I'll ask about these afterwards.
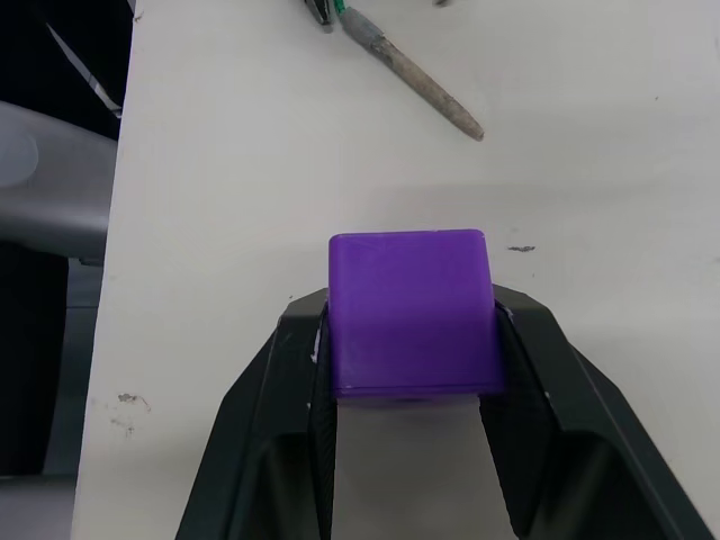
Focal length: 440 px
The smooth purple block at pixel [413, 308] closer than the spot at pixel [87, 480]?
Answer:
Yes
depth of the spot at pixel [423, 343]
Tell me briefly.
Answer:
About 0.074m from the camera.
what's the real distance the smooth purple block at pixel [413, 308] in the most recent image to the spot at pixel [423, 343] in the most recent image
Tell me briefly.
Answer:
Roughly 0.006m in a straight line.
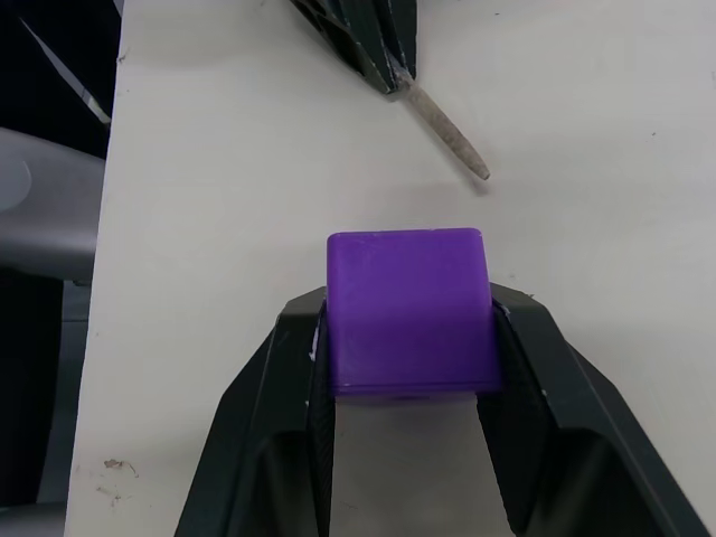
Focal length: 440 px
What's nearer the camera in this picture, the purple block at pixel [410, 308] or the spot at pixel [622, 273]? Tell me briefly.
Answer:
Going with the purple block at pixel [410, 308].
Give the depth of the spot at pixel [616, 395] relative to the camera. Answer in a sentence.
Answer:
That's 0.062m.
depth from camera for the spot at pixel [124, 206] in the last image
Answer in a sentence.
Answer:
The spot at pixel [124, 206] in the last image sits about 0.118m away.
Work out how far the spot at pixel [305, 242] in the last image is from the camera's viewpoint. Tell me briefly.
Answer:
Estimated at 0.110m.
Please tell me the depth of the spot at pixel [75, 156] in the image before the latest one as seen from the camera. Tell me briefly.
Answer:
Approximately 0.257m.
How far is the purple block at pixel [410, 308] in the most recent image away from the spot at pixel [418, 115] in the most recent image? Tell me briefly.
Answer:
Around 0.067m, point to point.
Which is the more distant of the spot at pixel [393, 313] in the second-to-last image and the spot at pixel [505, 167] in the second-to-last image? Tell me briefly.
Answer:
the spot at pixel [505, 167] in the second-to-last image
